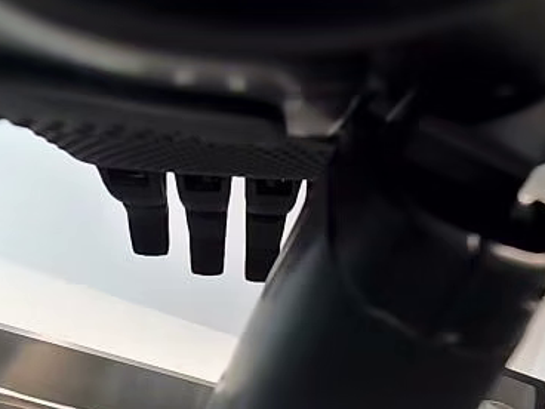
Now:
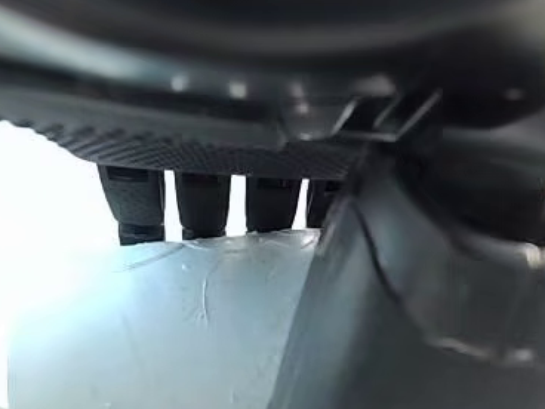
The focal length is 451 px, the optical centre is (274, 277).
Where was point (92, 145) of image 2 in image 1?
on the gripper
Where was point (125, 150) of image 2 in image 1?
on the gripper
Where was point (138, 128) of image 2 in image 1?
on the gripper
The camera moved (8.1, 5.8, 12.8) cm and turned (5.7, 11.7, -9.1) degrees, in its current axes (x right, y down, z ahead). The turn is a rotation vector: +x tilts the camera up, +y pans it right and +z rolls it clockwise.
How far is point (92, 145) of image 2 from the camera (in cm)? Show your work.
Match in image 1: it moves with the camera, so can't triangulate
Estimated depth ≈ 7.4 cm
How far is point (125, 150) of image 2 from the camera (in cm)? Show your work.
Match in image 1: it moves with the camera, so can't triangulate
Estimated depth ≈ 7.5 cm
